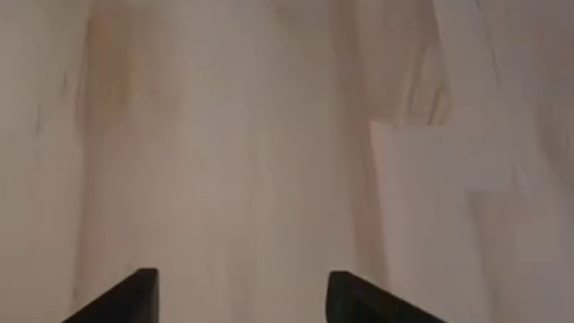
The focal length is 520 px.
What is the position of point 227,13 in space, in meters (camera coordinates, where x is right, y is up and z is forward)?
(-0.032, 0.078, 0.279)

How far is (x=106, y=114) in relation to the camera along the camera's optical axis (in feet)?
0.788

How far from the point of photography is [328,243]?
0.806ft

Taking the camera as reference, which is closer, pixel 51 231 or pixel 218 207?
pixel 51 231

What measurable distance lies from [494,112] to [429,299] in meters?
0.112

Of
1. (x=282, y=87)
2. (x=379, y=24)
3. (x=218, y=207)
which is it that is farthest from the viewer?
(x=379, y=24)

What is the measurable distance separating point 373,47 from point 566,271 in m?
0.149

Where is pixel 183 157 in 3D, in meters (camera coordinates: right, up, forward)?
(-0.050, 0.002, 0.242)

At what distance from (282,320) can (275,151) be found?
81mm

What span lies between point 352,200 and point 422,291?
53 mm

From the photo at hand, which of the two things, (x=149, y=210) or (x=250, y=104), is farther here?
(x=250, y=104)

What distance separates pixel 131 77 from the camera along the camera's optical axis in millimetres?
251

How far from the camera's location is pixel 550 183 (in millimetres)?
293

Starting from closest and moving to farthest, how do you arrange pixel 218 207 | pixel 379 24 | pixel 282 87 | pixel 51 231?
pixel 51 231 < pixel 218 207 < pixel 282 87 < pixel 379 24

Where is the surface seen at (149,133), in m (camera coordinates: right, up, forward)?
(-0.066, 0.014, 0.242)

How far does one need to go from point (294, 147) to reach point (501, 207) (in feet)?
0.359

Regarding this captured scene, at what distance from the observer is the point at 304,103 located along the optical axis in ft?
0.889

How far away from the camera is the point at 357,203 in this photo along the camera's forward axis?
0.258 metres

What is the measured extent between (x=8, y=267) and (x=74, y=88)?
3.56 inches

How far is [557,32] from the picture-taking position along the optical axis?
13.13 inches

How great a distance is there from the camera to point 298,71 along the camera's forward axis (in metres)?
0.277

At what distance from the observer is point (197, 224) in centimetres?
23.2

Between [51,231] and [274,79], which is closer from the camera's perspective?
[51,231]
